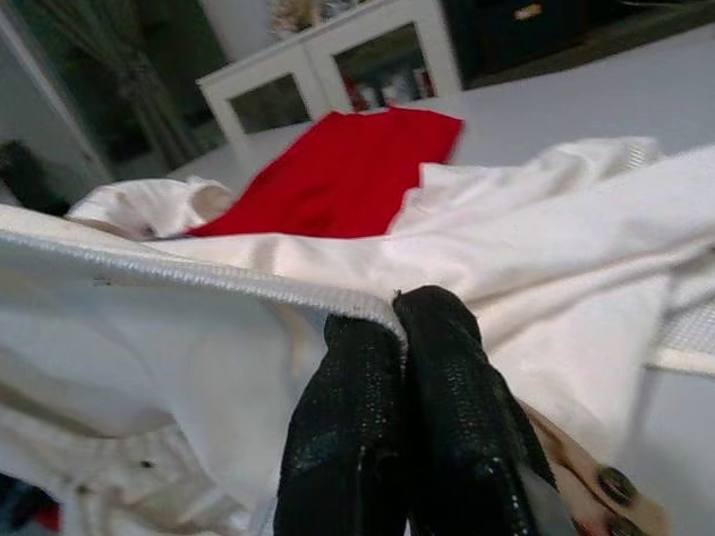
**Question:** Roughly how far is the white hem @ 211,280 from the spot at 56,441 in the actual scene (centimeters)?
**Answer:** 14.4 centimeters

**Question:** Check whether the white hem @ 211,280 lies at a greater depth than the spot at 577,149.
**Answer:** No

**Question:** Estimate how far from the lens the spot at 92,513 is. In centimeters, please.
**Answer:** 16.9 centimeters

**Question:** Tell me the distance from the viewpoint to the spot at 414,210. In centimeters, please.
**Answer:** 33.4 centimeters

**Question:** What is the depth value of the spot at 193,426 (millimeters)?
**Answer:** 133 millimeters

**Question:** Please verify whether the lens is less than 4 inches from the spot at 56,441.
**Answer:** No

